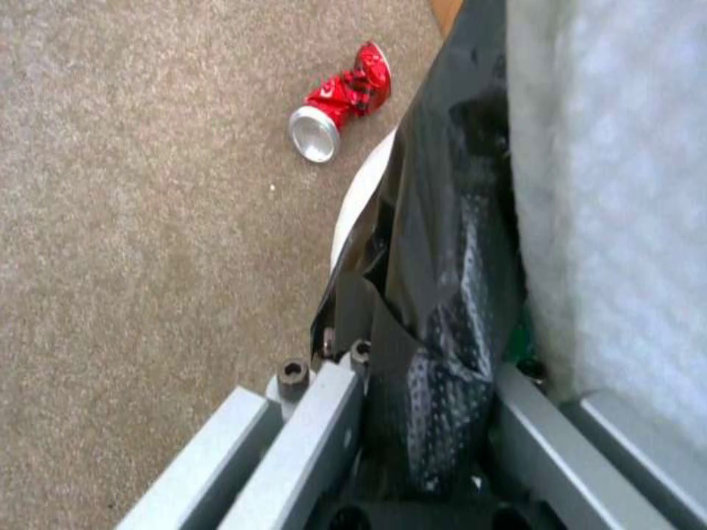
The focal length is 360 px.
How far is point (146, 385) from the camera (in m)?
0.303
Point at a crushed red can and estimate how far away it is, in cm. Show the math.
Position in the image: (339, 101)
Endpoints: (322, 83), (357, 118)
Span in the image = √((357 - 322)² + (118 - 83)²) = 49 px
Actual span ≈ 5.1 cm
Depth = focal length × actual span / span in the image = 360 × 5.1 / 49 = 37.5 cm
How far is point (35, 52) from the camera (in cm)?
34.5
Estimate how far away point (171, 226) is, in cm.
33.9
